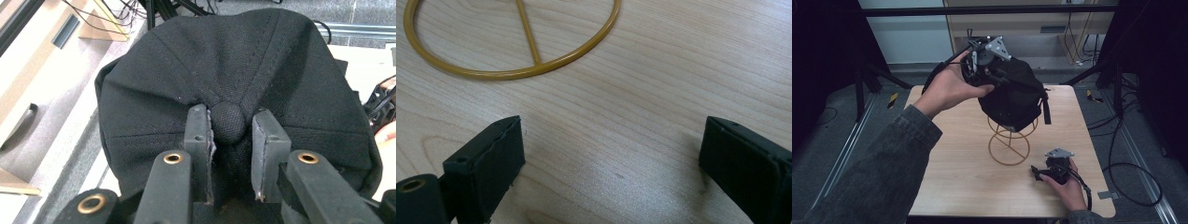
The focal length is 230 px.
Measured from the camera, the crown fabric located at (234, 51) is 0.4 feet away.
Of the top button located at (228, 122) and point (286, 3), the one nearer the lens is the top button located at (228, 122).
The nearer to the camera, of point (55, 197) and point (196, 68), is point (196, 68).
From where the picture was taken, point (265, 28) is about 0.4 feet away.
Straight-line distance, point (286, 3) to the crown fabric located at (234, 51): 5.0 feet.
